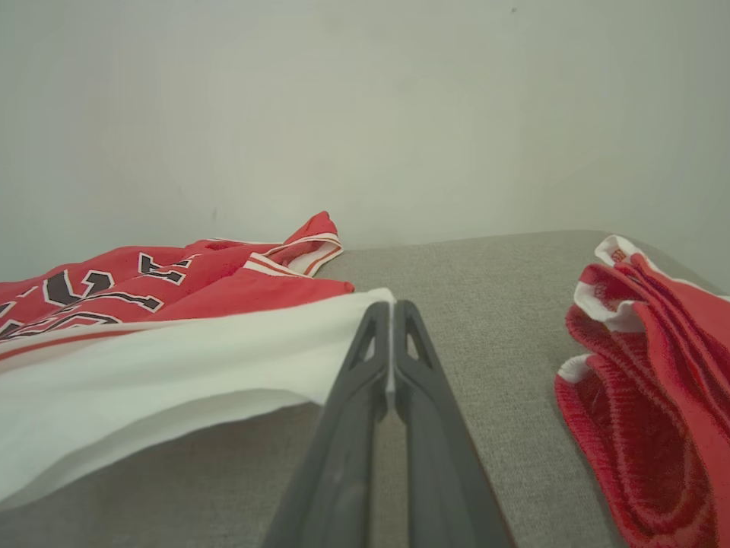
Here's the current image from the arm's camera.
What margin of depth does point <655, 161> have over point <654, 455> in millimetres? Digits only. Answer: 340
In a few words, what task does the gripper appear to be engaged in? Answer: Handling or folding clothing
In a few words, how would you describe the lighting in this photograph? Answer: Soft, even and fairly diffuse
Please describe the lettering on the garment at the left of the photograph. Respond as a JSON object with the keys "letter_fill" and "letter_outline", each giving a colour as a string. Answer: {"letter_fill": "black", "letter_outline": "white"}
